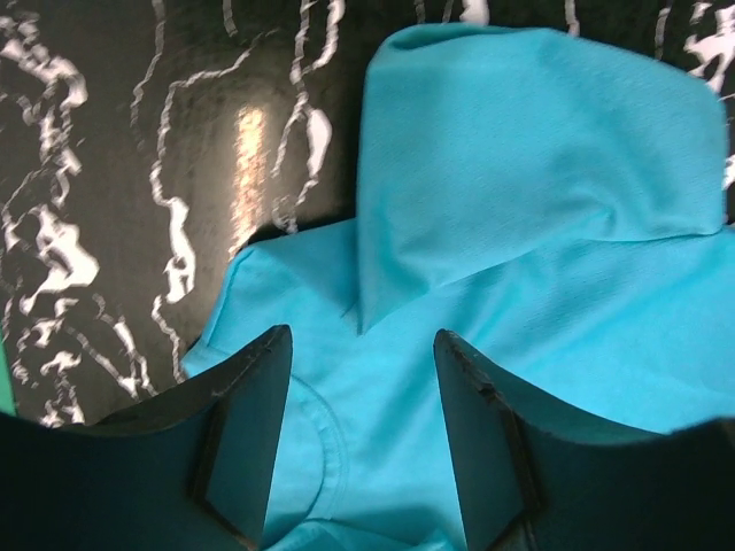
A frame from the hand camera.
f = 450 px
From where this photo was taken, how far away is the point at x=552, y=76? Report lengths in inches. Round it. around 7 inches
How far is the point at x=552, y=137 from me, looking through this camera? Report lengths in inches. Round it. around 7 inches
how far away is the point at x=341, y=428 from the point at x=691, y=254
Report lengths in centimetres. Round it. around 19 centimetres
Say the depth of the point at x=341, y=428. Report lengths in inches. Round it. around 10 inches
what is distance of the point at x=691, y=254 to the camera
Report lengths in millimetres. around 198 millimetres
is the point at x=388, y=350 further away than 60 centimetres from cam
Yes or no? no
